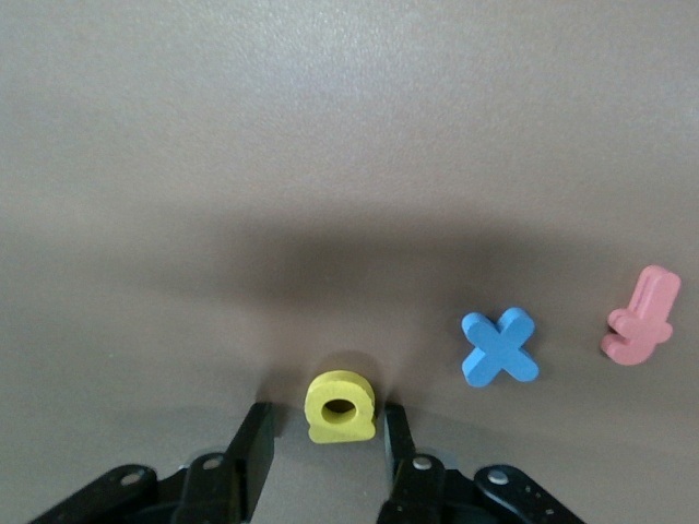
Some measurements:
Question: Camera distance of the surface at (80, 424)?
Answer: Approx. 15.7 centimeters.

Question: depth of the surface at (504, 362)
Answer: Approx. 14.3 centimeters.

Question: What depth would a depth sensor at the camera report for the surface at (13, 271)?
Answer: Approx. 14.1 centimeters.

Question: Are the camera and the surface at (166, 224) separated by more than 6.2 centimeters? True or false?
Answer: True.

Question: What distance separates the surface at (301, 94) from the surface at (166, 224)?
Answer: Approx. 6.0 centimeters.

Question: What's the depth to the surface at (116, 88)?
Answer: Approx. 12.5 centimeters.

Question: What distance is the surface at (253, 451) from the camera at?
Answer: Approx. 13.4 centimeters.

